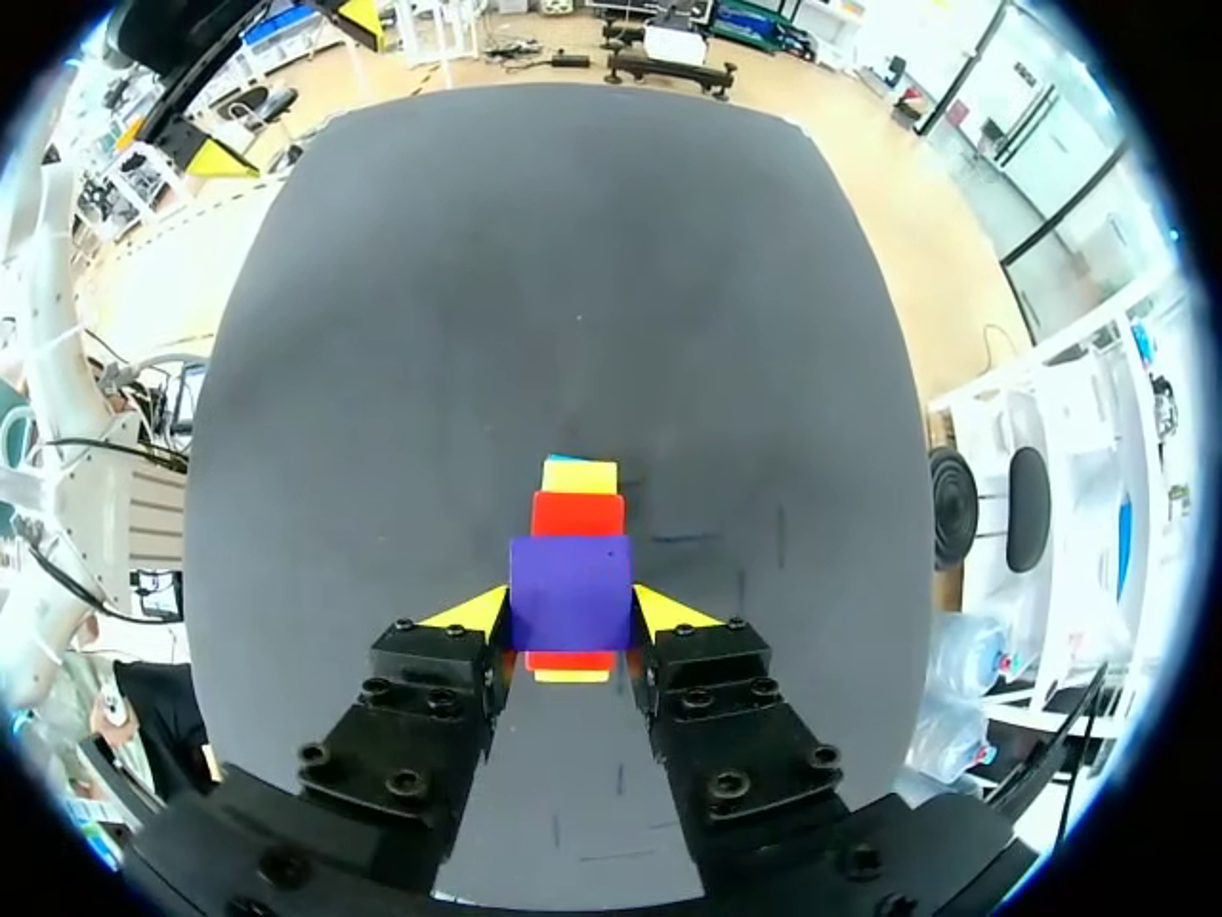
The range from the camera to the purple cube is 0.096 meters.
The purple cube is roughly 0.030 meters across.
